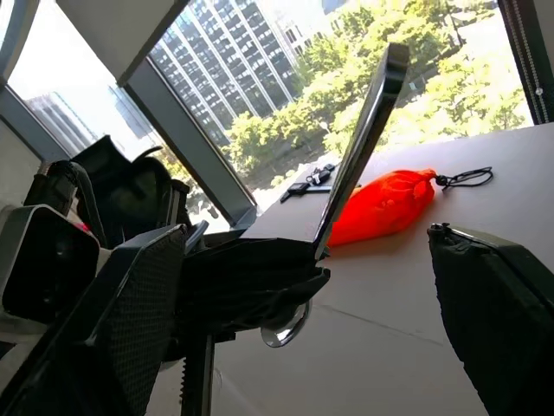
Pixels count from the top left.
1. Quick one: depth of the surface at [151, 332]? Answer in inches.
3.0 in, roughly.
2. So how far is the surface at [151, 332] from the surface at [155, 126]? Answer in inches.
Close to 42.6 in.
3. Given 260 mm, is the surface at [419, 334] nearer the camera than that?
no
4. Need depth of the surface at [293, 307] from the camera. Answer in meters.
Close to 0.138 m.
